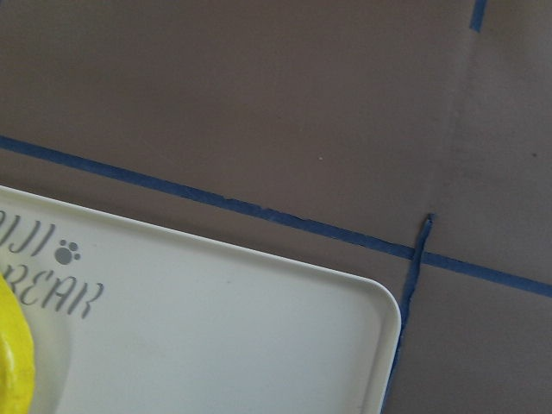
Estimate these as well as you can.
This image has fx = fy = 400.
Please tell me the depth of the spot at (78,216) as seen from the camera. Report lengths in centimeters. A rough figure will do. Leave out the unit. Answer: 32
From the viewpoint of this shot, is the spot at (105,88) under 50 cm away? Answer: yes
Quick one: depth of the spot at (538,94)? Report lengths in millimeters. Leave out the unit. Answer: 351
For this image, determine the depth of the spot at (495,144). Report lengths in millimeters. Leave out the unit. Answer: 345
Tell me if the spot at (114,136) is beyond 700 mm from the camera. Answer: no
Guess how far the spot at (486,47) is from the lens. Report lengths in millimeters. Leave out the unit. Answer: 353
